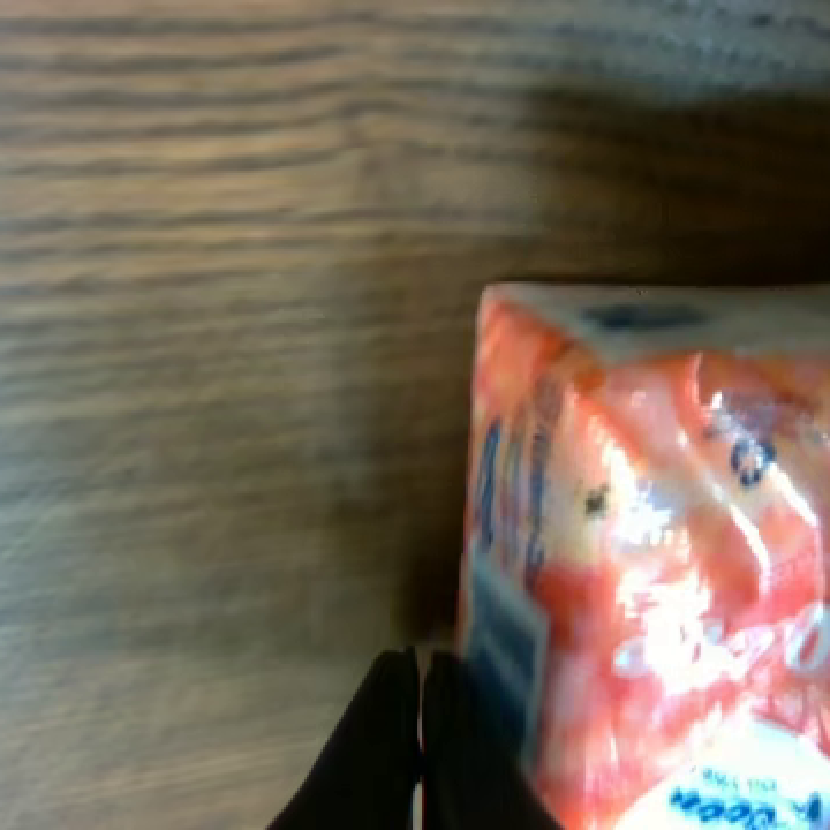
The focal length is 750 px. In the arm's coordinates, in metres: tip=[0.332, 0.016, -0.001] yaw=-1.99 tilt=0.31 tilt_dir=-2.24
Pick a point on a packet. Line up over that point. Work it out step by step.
Packet: at (761, 453)
Going straight down, the gripper lands at: (398, 634)
Gap right in the picture ≈ 0.028 m
Gap up in the picture ≈ 0.041 m
Picture right, in the arm's axes = (cos(yaw), sin(yaw)) = (cos(-1.99), sin(-1.99)) = (-0.407, -0.913)
Picture up, in the arm's axes = (-sin(yaw), cos(yaw)) = (0.913, -0.407)
Move = gap right × picture right + gap up × picture up = 0.028 × (-0.407, -0.913) + 0.041 × (0.913, -0.407) = (0.026, -0.042) m
Goal = tip + move = (0.332, 0.016) + (0.026, -0.042) = (0.358, -0.026) m
Length of the move = √(0.026² + (-0.042)²) = 0.049 m
Lined up before the move (within 0.02 m)? 0.049 ≥ 0.02, so no
